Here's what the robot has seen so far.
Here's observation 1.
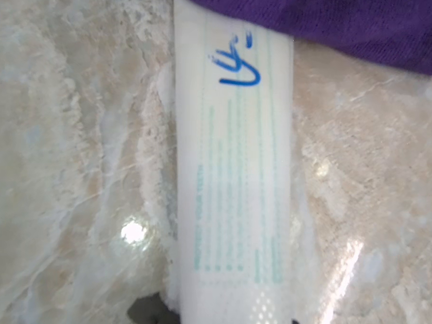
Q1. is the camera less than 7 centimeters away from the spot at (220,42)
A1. no

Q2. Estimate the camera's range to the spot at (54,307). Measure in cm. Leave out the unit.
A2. 10.0

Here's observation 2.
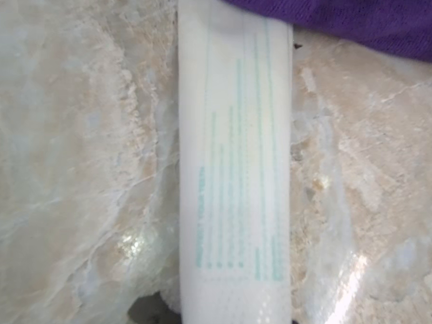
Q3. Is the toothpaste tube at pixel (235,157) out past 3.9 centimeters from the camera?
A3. yes

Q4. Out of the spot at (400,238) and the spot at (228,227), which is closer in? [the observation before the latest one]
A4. spot at (228,227)

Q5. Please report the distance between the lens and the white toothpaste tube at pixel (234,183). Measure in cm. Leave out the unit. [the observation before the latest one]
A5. 9.1

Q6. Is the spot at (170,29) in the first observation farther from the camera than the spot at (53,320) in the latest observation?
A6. yes

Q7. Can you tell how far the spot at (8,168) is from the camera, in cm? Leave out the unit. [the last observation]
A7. 10.9

